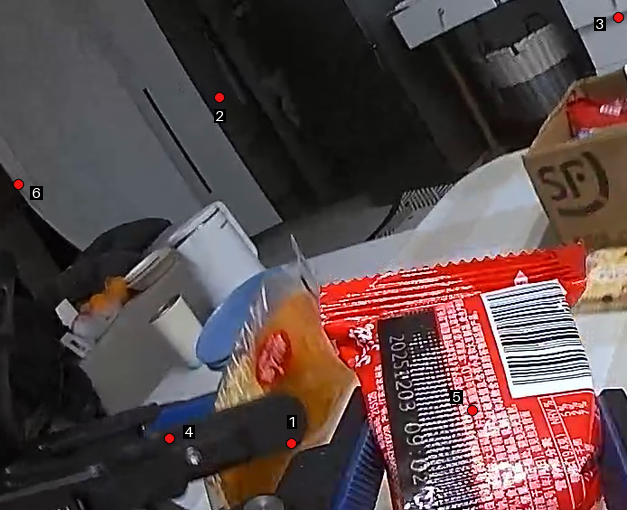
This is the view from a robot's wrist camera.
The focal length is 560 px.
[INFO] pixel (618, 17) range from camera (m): 1.46
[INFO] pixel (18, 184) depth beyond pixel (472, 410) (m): 3.07
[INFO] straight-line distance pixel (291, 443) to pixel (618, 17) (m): 1.79
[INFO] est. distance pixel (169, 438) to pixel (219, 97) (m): 3.05
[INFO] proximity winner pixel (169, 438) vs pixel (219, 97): pixel (169, 438)
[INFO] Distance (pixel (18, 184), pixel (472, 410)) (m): 3.68
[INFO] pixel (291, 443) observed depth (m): 0.18
